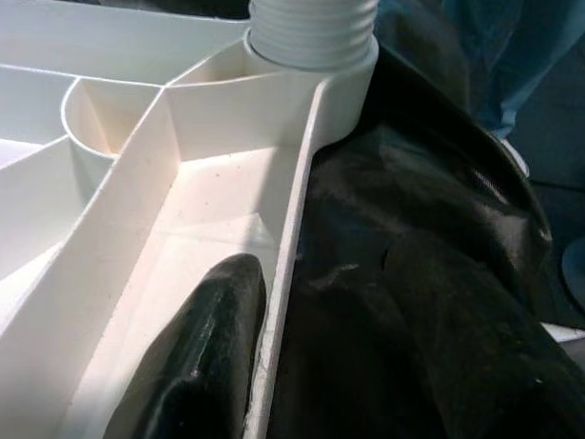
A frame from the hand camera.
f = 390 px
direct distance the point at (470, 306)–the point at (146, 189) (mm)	124
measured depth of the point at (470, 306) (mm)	68
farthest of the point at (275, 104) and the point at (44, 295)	point at (275, 104)
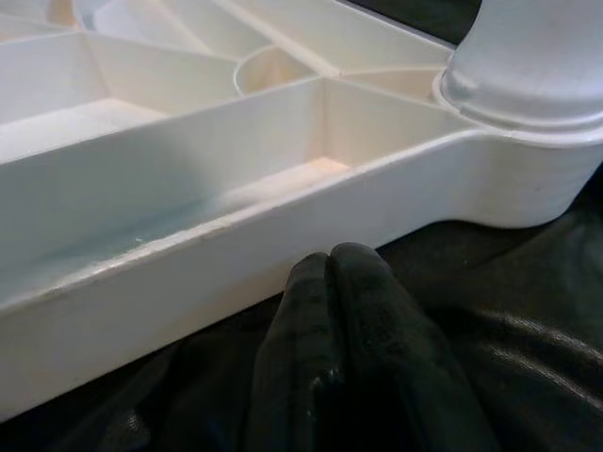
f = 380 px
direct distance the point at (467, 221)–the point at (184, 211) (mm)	94
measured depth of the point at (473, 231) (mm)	123
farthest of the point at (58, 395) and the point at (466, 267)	point at (466, 267)
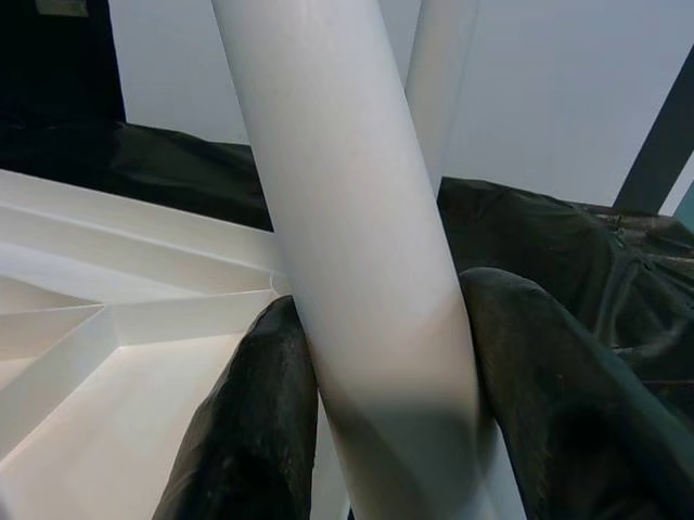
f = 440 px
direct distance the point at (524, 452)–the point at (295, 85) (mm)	66
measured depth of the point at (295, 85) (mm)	72
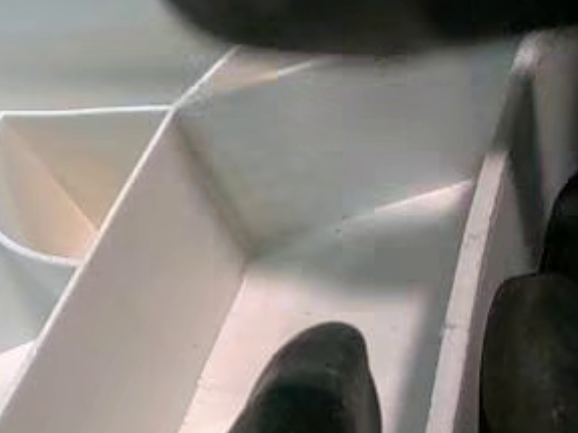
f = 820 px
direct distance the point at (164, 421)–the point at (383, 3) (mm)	80
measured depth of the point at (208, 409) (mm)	141
